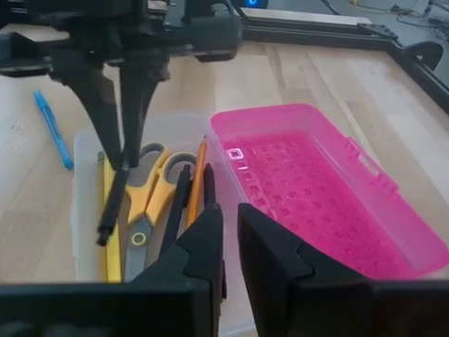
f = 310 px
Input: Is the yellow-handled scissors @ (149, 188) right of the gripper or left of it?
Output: left
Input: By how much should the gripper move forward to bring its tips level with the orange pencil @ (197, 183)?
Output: around 16.0 cm
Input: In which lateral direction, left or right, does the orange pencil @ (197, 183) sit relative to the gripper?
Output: left
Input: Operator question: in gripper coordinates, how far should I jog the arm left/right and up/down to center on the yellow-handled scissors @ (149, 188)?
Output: 6.2 cm to the left; 6.0 cm down
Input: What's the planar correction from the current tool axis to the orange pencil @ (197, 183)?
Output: 1.8 cm to the left; 5.6 cm down
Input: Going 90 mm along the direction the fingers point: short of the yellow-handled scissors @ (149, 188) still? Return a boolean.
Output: true
